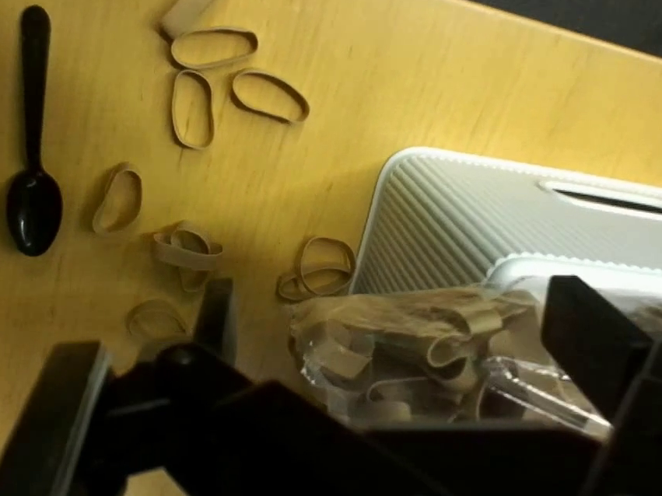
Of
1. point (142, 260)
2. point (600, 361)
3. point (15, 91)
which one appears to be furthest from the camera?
point (142, 260)

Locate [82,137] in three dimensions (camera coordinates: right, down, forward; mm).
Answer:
(-161, -71, 358)

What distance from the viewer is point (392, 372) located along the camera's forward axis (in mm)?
249

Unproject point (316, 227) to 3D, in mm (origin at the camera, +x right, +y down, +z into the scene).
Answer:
(-11, -15, 410)

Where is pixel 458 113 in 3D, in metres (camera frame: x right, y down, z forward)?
(0.086, -0.091, 0.393)

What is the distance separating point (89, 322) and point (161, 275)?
0.067 metres

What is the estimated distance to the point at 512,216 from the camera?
316 millimetres

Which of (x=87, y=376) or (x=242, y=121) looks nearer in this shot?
(x=87, y=376)

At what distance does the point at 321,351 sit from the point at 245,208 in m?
0.173

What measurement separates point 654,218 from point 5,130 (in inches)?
16.21

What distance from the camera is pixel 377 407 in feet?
0.818

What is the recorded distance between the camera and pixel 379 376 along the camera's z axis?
0.822 feet

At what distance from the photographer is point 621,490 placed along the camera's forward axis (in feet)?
0.245

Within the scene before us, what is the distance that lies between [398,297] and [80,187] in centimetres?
23.1

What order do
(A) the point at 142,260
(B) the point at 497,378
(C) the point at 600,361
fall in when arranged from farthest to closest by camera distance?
(A) the point at 142,260 > (B) the point at 497,378 > (C) the point at 600,361

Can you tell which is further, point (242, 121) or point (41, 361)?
point (41, 361)

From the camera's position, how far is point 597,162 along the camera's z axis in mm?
428

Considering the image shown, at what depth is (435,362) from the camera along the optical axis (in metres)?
0.240

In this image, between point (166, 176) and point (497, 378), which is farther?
point (166, 176)

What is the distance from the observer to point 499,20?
372 mm

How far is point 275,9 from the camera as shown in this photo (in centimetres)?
34.6

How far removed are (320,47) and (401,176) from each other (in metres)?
0.099

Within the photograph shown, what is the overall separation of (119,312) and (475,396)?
0.277 metres
